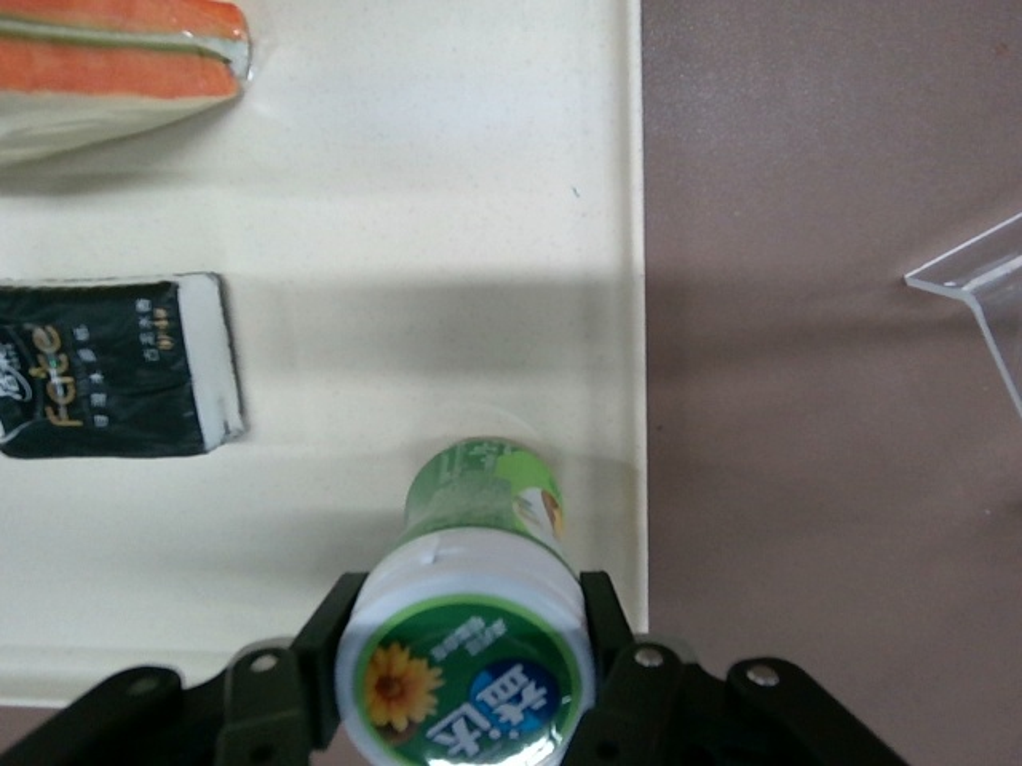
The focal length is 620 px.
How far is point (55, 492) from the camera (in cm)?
22.9
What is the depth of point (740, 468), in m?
0.198
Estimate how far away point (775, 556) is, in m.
0.204
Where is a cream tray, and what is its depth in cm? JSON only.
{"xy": [433, 192], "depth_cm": 18.4}
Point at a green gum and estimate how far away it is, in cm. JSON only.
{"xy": [475, 613], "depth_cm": 11.8}
